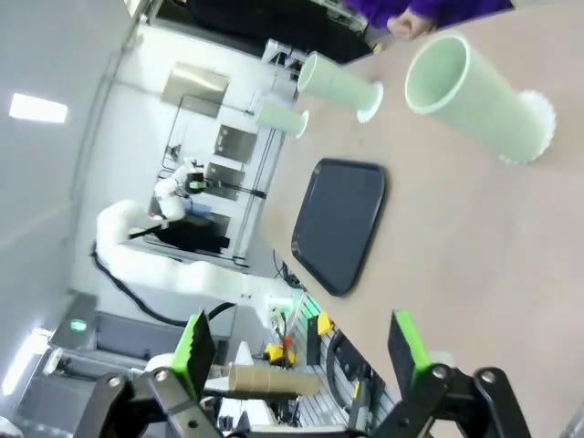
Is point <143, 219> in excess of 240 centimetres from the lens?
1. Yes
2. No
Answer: 2
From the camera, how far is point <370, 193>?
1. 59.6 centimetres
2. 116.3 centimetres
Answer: 1
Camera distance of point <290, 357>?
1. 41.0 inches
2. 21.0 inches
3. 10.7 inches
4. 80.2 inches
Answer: 1
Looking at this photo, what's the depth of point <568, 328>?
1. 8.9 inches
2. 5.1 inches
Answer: 1
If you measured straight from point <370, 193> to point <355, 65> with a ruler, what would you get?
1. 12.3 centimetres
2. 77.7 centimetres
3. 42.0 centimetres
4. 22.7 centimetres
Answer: 3
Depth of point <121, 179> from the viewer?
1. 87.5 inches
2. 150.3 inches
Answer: 2
